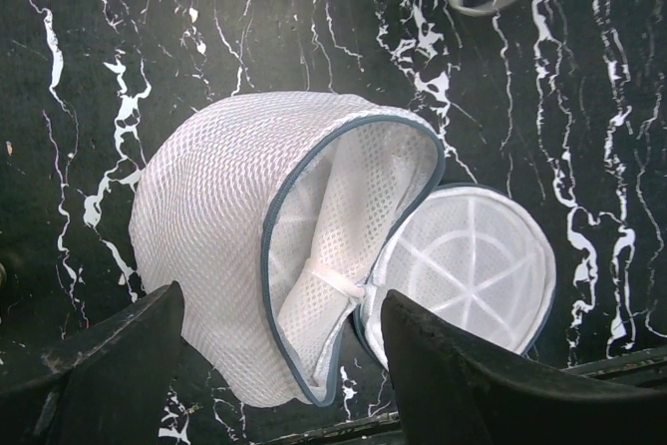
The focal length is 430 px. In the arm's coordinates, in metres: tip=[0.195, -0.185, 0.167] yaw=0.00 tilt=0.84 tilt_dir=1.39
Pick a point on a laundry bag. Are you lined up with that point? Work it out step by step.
Laundry bag: at (288, 177)
Where the gripper would land if it went straight down: (268, 287)
Error right in the image: about 0.006 m
Error up in the image: about 0.043 m
Image right, in the arm's axes = (cos(yaw), sin(yaw)) = (cos(0.00), sin(0.00)) = (1.000, 0.000)
Image up, in the arm's axes = (-sin(yaw), cos(yaw)) = (0.000, 1.000)
Move = error right * image right + error up * image up = 0.006 * (1.000, 0.000) + 0.043 * (0.000, 1.000) = (0.006, 0.043) m
New position = tip + move = (0.195, -0.185) + (0.006, 0.043) = (0.201, -0.142) m
Length of the move = sqrt(0.006^2 + 0.043^2) = 0.043 m
Lined up (within 0.02 m)? 0.043 >= 0.02, so no
